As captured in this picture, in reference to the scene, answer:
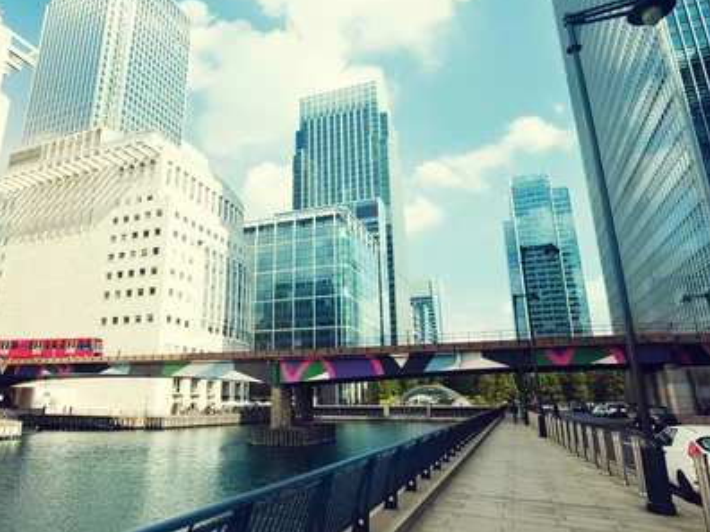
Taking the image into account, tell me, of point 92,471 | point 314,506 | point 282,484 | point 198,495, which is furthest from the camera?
point 92,471

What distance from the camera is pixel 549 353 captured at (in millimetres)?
39945

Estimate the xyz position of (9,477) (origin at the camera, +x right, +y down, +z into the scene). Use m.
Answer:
(-17.00, 10.39, 21.57)

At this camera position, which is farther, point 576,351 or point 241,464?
point 576,351

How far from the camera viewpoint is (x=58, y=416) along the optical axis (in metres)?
54.9

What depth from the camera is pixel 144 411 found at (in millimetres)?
66829

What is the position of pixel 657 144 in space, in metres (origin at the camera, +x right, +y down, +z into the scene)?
(42.92, -17.72, 74.28)

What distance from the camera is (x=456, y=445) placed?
1961 cm

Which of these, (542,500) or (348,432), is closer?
(542,500)

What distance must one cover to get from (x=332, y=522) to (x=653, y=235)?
8903 centimetres

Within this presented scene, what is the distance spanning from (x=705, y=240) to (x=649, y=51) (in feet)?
93.3

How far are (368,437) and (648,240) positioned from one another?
6108 cm

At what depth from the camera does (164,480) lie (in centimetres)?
2355

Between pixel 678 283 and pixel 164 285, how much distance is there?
3021 inches

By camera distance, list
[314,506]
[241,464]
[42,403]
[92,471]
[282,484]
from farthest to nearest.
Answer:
[42,403]
[241,464]
[92,471]
[314,506]
[282,484]

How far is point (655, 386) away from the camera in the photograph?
58.4 metres

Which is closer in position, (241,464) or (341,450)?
(241,464)

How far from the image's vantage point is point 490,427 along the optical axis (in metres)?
39.3

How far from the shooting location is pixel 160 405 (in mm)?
67704

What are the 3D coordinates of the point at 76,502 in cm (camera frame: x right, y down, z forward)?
(-1123, 947, 1791)

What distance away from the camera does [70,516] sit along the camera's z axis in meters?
15.9

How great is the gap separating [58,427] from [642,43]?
95530 millimetres

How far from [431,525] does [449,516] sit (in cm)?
93
